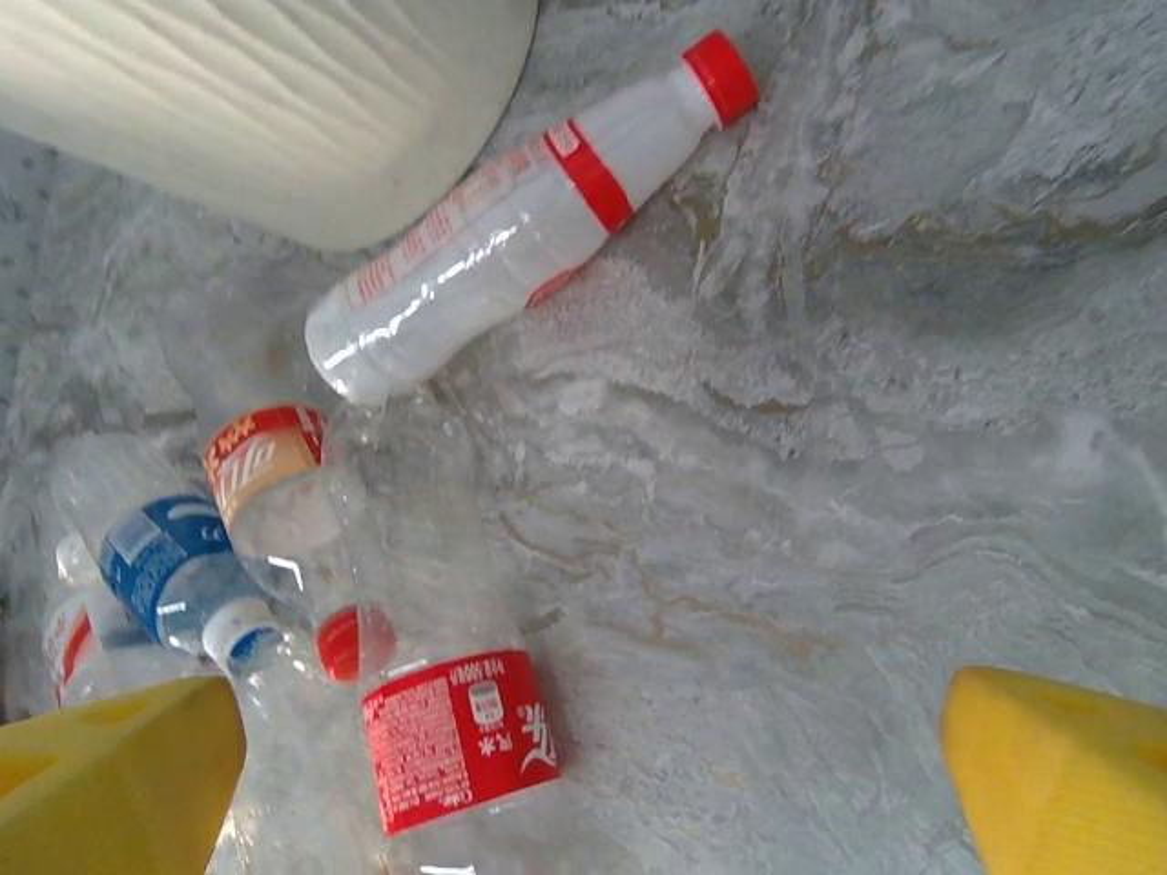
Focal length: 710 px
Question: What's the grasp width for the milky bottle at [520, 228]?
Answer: 5.3 centimeters

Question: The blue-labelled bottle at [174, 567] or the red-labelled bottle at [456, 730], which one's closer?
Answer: the red-labelled bottle

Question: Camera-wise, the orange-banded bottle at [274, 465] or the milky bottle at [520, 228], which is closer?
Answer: the milky bottle

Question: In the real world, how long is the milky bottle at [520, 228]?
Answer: 20.3 centimeters

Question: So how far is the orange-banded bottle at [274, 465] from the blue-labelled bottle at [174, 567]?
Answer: 8.3 centimeters

